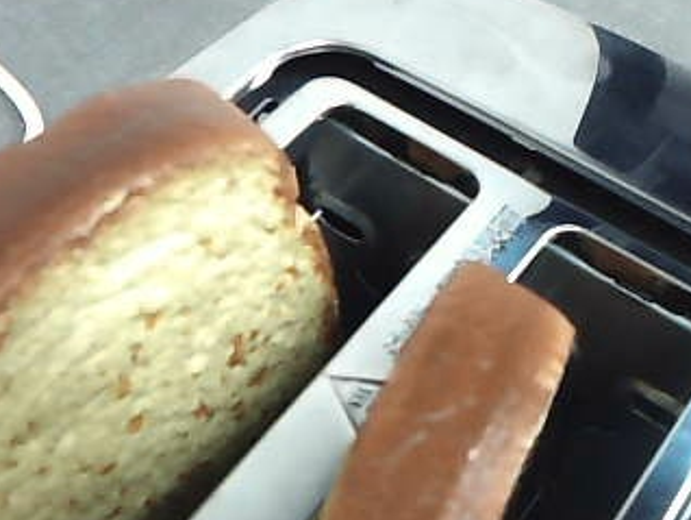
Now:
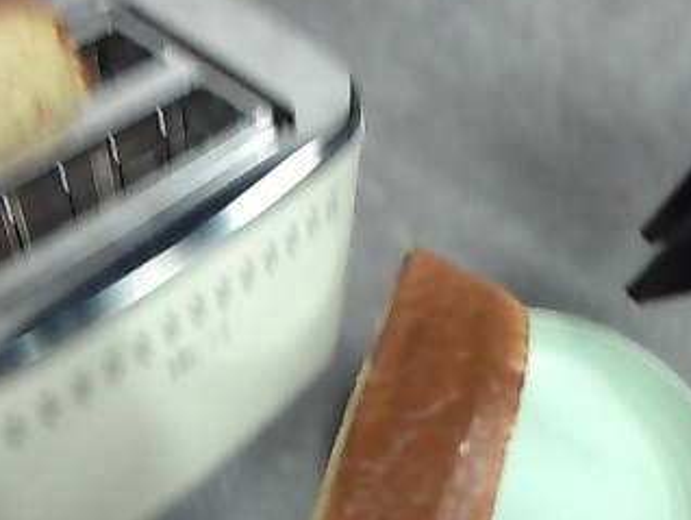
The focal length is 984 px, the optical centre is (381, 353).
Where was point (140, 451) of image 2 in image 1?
out of view
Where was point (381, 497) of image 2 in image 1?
moved
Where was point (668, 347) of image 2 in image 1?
out of view
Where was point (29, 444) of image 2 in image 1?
out of view
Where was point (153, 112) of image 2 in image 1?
hidden
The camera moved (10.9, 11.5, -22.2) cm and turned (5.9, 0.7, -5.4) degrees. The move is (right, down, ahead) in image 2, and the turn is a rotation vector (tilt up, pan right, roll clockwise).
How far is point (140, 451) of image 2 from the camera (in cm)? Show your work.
In image 1: out of view, so can't triangulate
Depth by eye ~ 41.1 cm
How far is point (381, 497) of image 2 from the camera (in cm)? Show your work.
In image 1: it moved, so can't triangulate
Depth by eye ~ 9.1 cm
